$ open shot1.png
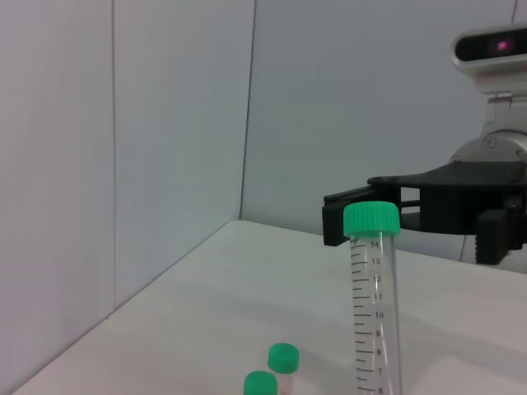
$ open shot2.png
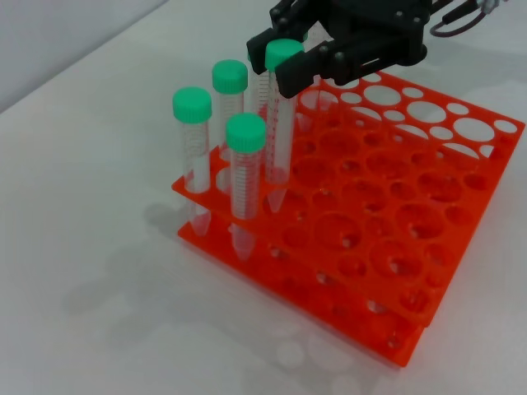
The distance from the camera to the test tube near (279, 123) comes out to 28.6 cm.
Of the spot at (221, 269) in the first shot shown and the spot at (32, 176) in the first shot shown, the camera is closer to the spot at (32, 176) in the first shot shown.
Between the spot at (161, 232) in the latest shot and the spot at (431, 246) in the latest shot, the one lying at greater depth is the spot at (161, 232) in the latest shot.
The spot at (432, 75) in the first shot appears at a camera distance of 74.5 cm.
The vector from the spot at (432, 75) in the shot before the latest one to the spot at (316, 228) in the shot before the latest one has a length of 30.5 cm.
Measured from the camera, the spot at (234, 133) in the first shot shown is 80.8 cm away.
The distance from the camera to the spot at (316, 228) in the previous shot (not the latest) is 86.5 cm.
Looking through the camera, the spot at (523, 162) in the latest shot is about 41.7 cm away.
